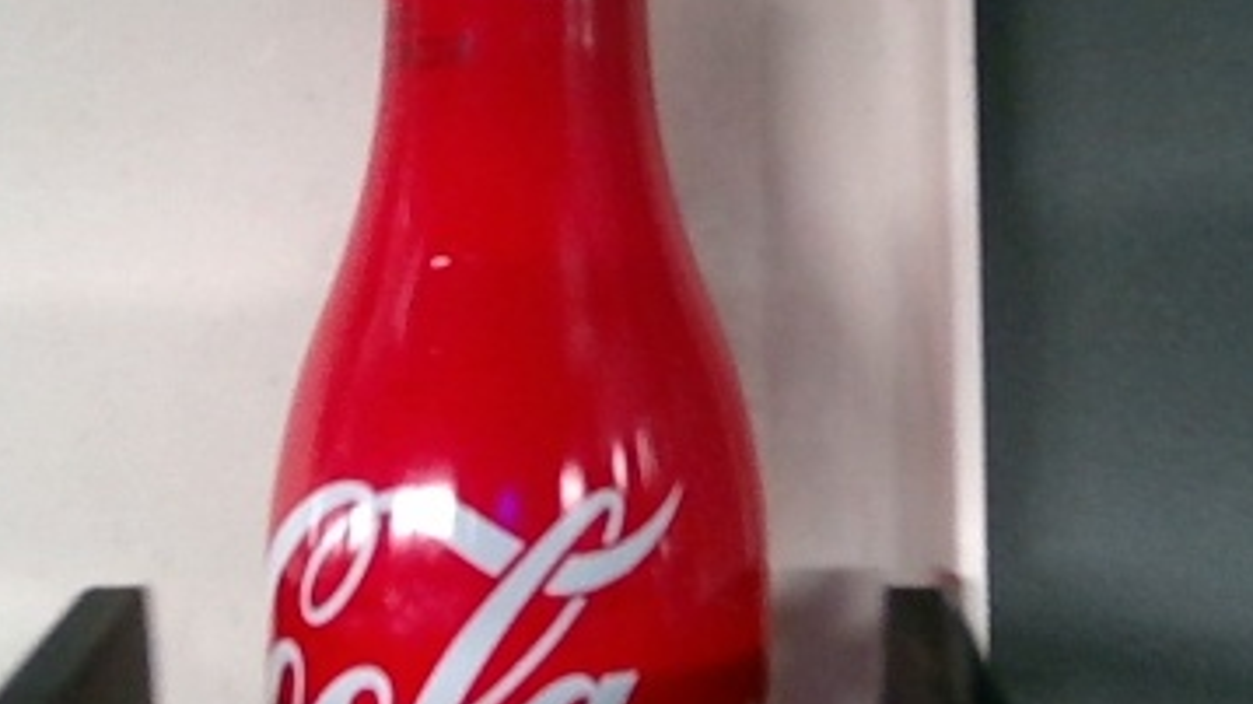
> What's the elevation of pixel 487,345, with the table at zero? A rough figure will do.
45mm
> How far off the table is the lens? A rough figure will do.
172mm
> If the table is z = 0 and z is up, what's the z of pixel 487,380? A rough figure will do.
45mm
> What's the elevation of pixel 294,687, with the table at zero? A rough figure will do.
45mm
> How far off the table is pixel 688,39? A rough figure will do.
0mm
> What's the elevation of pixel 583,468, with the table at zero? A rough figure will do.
45mm
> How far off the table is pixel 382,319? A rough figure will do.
43mm
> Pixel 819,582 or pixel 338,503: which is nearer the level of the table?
Pixel 819,582
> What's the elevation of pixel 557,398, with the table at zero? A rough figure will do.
44mm
